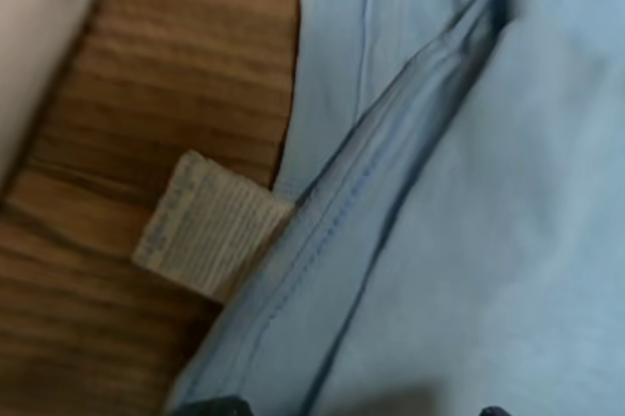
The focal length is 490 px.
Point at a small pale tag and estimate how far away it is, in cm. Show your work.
Location: (221, 216)
Endpoints: (186, 285), (241, 176)
Apparent size = √((241 - 186)² + (285 - 176)²) = 122 px
Actual size ≈ 2.7 cm
Depth = focal length × actual size / apparent size = 490 × 2.7 / 122 = 10.8 cm
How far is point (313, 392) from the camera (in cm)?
11.2
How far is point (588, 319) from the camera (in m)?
0.124
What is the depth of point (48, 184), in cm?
10.0
